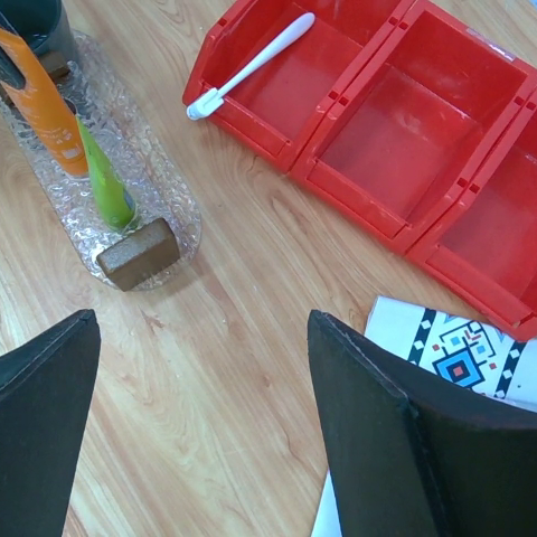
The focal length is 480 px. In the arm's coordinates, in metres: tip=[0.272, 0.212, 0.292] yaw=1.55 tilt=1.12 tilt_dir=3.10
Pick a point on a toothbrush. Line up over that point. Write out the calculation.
Toothbrush: pixel (207, 103)
Spot straight below the gripper: (193, 364)
Gap right in the picture ≈ 0.013 m
Gap up in the picture ≈ 0.216 m
Picture right, in the arm's axes = (cos(yaw), sin(yaw)) = (cos(1.55), sin(1.55)) = (0.021, 1.000)
Picture up, in the arm's axes = (-sin(yaw), cos(yaw)) = (-1.000, 0.021)
Move = gap right · picture right + gap up · picture up = 0.013 · (0.021, 1.000) + 0.216 · (-1.000, 0.021) = (-0.216, 0.018) m
Goal = tip + move = (0.272, 0.212) + (-0.216, 0.018) = (0.056, 0.230) m
Distance to move = √((-0.216)² + 0.018²) = 0.217 m
Lined up before moving (within 0.02 m)? 0.217 ≥ 0.02, so no
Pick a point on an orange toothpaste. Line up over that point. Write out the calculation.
Orange toothpaste: pixel (39, 101)
Spot straight below the gripper: (193, 364)
Gap right in the picture ≈ -0.089 m
Gap up in the picture ≈ 0.144 m
Picture right, in the arm's axes = (cos(yaw), sin(yaw)) = (cos(1.55), sin(1.55)) = (0.021, 1.000)
Picture up, in the arm's axes = (-sin(yaw), cos(yaw)) = (-1.000, 0.021)
Move = gap right · picture right + gap up · picture up = -0.089 · (0.021, 1.000) + 0.144 · (-1.000, 0.021) = (-0.146, -0.086) m
Goal = tip + move = (0.272, 0.212) + (-0.146, -0.086) = (0.126, 0.126) m
Distance to move = √((-0.146)² + (-0.086)²) = 0.169 m
Lined up before moving (within 0.02 m)? 0.169 ≥ 0.02, so no
